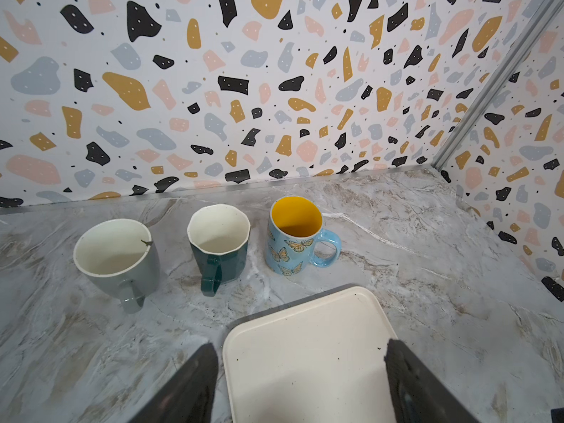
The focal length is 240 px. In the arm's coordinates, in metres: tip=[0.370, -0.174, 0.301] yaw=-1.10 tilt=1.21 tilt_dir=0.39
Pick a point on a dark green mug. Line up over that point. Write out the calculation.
Dark green mug: pixel (218, 229)
Spot straight below the gripper: below the image
Gap right in the image ≈ -0.089 m
Gap up in the image ≈ 0.226 m
Image right, in the arm's axes = (cos(yaw), sin(yaw)) = (cos(-1.10), sin(-1.10)) = (0.454, -0.891)
Image up, in the arm's axes = (-sin(yaw), cos(yaw)) = (0.891, 0.454)
Move = gap right × image right + gap up × image up = -0.089 × (0.454, -0.891) + 0.226 × (0.891, 0.454) = (0.161, 0.182) m
Goal = tip + move = (0.370, -0.174) + (0.161, 0.182) = (0.531, 0.008) m
Length of the move = √(0.161² + 0.182²) = 0.243 m
Lined up before moving (within 0.02 m)? 0.243 ≥ 0.02, so no
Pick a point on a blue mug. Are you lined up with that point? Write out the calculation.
Blue mug: pixel (294, 223)
Spot straight below the gripper: below the image
Gap right in the image ≈ 0.034 m
Gap up in the image ≈ 0.257 m
Image right, in the arm's axes = (cos(yaw), sin(yaw)) = (cos(-1.10), sin(-1.10)) = (0.454, -0.891)
Image up, in the arm's axes = (-sin(yaw), cos(yaw)) = (0.891, 0.454)
Move = gap right × image right + gap up × image up = 0.034 × (0.454, -0.891) + 0.257 × (0.891, 0.454) = (0.244, 0.086) m
Goal = tip + move = (0.370, -0.174) + (0.244, 0.086) = (0.614, -0.088) m
Length of the move = √(0.244² + 0.086²) = 0.259 m
Lined up (within 0.02 m)? 0.259 ≥ 0.02, so no
